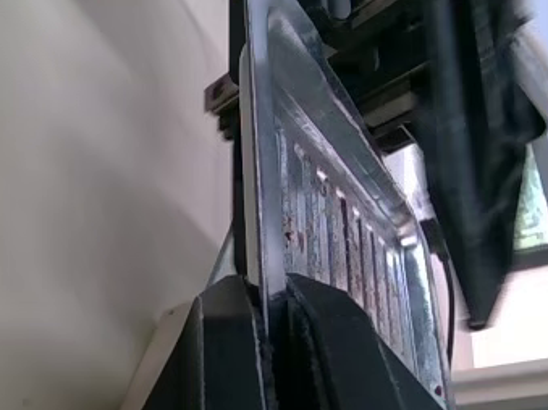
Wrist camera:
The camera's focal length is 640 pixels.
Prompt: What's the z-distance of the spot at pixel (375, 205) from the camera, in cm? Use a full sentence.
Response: From the lens, the spot at pixel (375, 205) is about 19.0 centimetres away.

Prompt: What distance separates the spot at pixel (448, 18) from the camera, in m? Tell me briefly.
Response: The depth of the spot at pixel (448, 18) is 0.153 metres.

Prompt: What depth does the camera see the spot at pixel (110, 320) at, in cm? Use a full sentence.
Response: In camera coordinates, the spot at pixel (110, 320) has a depth of 22.7 centimetres.

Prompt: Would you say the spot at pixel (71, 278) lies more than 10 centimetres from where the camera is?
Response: yes

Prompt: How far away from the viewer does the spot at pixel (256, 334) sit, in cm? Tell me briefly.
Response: The depth of the spot at pixel (256, 334) is 7.1 centimetres.

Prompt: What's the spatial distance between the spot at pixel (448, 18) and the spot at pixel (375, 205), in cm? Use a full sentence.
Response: The Euclidean distance from the spot at pixel (448, 18) to the spot at pixel (375, 205) measures 5.7 centimetres.

